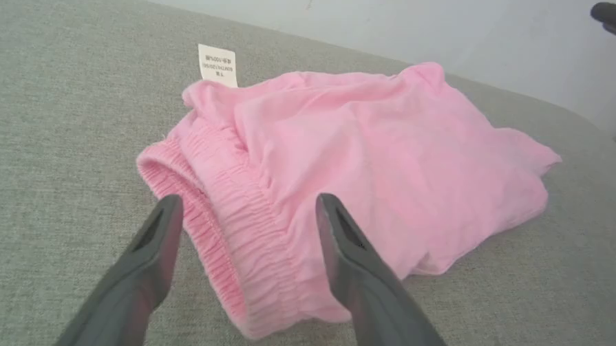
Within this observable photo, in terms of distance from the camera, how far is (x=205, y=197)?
0.494 feet

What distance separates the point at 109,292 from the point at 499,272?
233 mm

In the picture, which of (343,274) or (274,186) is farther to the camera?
(274,186)

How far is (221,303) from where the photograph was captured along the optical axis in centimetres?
14.9

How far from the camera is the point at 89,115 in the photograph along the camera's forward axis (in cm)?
18.1

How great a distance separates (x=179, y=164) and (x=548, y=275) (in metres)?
0.253

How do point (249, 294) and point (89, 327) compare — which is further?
point (249, 294)

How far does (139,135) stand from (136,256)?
129 millimetres

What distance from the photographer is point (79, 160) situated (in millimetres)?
161

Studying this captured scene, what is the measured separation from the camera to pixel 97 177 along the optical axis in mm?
159

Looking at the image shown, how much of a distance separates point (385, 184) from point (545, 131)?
35.5 centimetres

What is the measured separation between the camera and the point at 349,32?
577 mm

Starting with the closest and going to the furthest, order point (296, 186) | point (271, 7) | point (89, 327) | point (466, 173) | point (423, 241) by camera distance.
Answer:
point (89, 327)
point (296, 186)
point (423, 241)
point (466, 173)
point (271, 7)

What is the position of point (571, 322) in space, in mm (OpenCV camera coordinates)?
(165, 94, 235)

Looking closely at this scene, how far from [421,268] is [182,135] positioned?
138 mm

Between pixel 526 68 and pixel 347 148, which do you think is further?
pixel 526 68

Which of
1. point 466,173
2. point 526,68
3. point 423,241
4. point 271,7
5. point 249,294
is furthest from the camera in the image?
point 526,68

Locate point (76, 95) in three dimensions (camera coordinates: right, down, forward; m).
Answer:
(-0.140, -0.046, 0.187)

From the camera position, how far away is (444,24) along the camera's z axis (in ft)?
1.995

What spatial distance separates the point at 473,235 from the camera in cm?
20.1

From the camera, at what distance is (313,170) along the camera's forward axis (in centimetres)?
16.1

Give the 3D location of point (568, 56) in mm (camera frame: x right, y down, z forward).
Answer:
(531, -239, 740)

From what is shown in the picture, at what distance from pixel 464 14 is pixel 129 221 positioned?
640 millimetres
